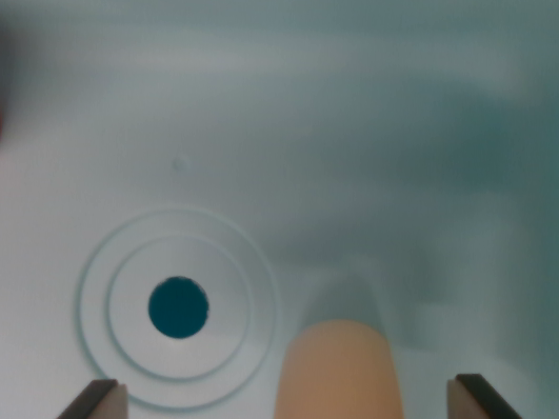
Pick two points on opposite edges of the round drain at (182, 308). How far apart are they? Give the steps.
True size ~ 5.8 cm
Endpoints: (79, 308), (275, 308)
Size in the image = 275 - 79 = 196 px
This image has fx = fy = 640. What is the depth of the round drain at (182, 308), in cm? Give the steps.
Depth = focal length * true size / size in the image = 640 * 5.8 / 196 = 18.9 cm
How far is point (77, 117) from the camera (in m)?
0.189
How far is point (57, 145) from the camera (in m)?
0.189
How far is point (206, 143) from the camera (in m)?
0.187
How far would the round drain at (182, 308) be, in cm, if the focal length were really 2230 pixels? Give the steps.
Depth = focal length * true size / size in the image = 2230 * 5.8 / 196 = 66.0 cm
